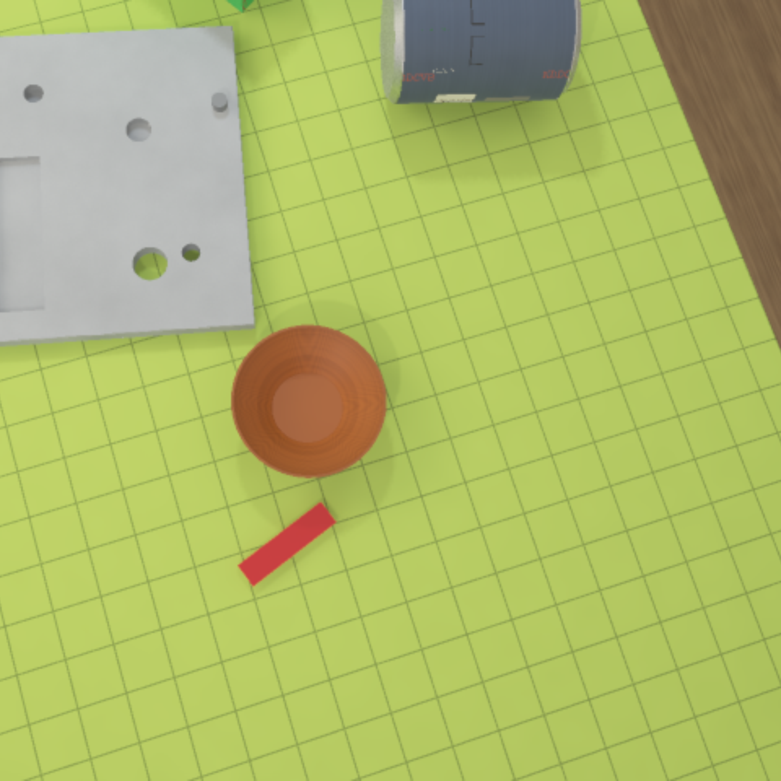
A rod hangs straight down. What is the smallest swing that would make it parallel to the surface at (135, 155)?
Roughly 90 degrees.

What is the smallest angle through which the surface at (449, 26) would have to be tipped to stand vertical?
Roughly 70 degrees.

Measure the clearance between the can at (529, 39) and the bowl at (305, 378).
Roughly 5.8 inches.

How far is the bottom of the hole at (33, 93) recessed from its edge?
Roughly 0.3 inches.

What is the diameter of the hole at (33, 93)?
Roughly 0.5 inches.

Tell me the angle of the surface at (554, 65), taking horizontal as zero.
Roughly 57 degrees.

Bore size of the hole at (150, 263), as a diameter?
Roughly 0.8 inches.

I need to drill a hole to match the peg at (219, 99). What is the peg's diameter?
Roughly 0.4 inches.

